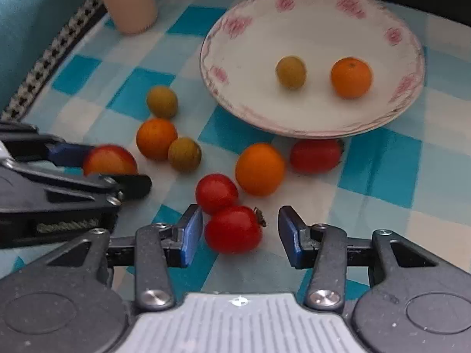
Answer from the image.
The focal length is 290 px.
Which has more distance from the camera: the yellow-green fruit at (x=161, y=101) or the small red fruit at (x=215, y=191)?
the yellow-green fruit

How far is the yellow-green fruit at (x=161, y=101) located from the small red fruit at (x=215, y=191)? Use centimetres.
9.6 centimetres

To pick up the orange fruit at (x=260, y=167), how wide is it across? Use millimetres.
31 millimetres

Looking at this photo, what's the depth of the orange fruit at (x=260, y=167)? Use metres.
0.178 metres

